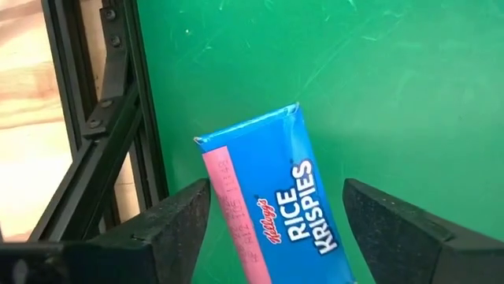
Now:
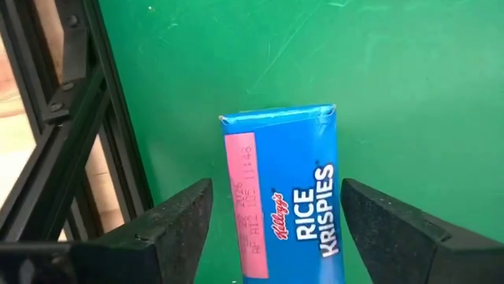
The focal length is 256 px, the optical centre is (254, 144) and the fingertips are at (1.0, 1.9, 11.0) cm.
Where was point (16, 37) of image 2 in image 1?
[64, 52]
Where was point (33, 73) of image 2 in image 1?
[76, 89]
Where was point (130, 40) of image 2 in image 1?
[165, 60]
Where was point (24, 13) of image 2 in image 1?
[73, 29]
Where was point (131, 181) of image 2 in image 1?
[153, 193]
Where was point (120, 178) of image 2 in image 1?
[144, 190]
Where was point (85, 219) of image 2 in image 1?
[108, 225]
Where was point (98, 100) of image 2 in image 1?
[131, 116]
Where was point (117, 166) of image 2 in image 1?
[143, 178]
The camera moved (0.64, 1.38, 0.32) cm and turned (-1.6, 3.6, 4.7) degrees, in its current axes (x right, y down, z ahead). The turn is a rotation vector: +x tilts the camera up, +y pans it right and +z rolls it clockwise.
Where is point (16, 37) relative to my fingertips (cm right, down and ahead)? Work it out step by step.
In image 1: (64, 52)
Lens distortion: small
Without the rotation = (64, 52) rotated by (1.6, -3.6, -4.7) degrees = (28, 56)
Parallax in y = 56 - 37 = 19 px
Pixels from centre = 56 - 144 = -88 px
Depth = (focal length * move down - pixels from centre * move ahead) / parallax = (256 * 1.38 - (-88) * 0.32) / 19 = (353.28 - (-28.16)) / 19 = 381.44 / 19 = 20.1 cm
Right of the camera: about -18.9 cm
Down from the camera: about -8.5 cm
Offset = (right, down, depth) - fingertips = (-18.9, -8.5, 20.1) - (1.0, 1.9, 11.0) = (-19.9, -10.4, 9.1) cm
Between the fingers? no
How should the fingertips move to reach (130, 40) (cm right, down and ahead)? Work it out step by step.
In image 1: (165, 60)
Lens distortion: small
Without the rotation = (165, 60) rotated by (1.6, -3.6, -4.7) degrees = (138, 58)
Parallax in y = 58 - 40 = 18 px
Pixels from centre = 58 - 144 = -86 px
Depth = (focal length * move down - pixels from centre * move ahead) / parallax = (256 * 1.38 - (-86) * 0.32) / 18 = (353.28 - (-27.52)) / 18 = 380.8 / 18 = 21.2 cm
Right of the camera = (x - centre x) * depth / focal length = (130 - 254) * 21.2 / 256 = -10.3 cm
Down from the camera = (y - centre y) * depth / focal length = (40 - 144) * 21.2 / 256 = -8.6 cm
Offset = (right, down, depth) - fingertips = (-10.3, -8.6, 21.2) - (1.0, 1.9, 11.0) = (-11.3, -10.5, 10.2) cm
Between the fingers? no
